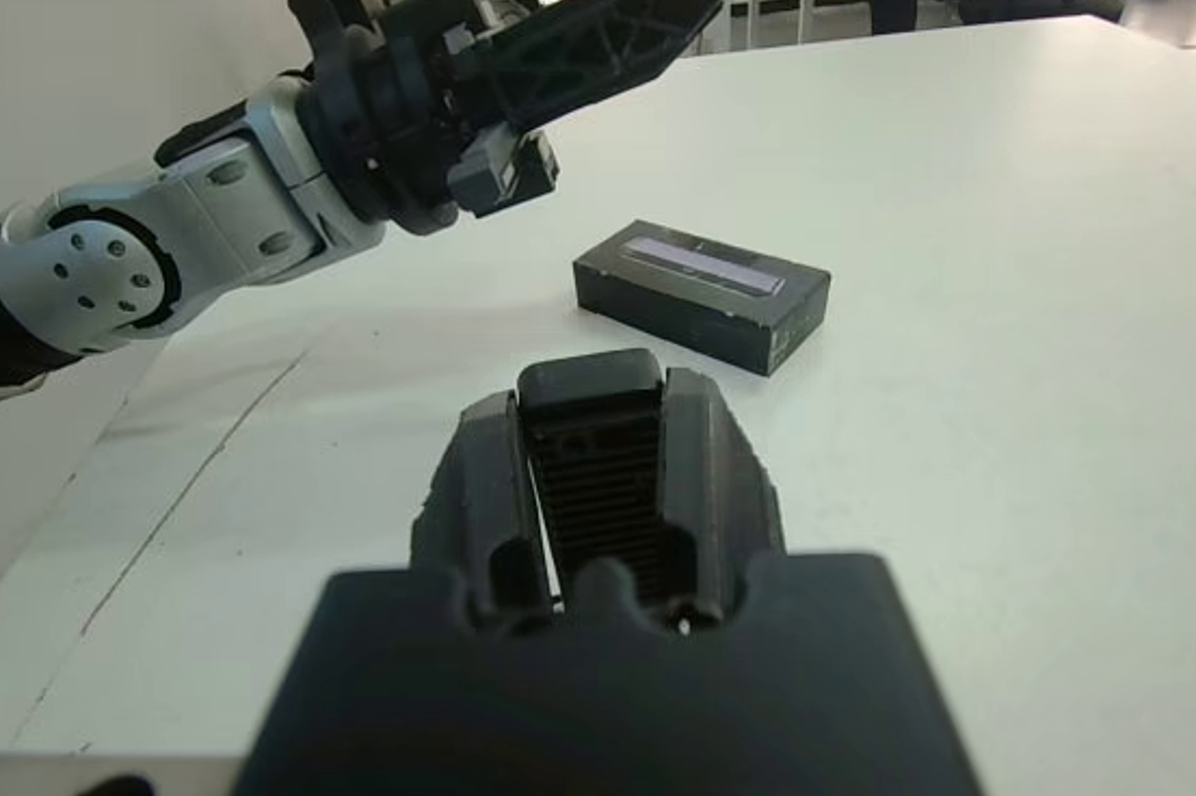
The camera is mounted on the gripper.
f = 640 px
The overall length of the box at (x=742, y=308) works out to 118 millimeters.
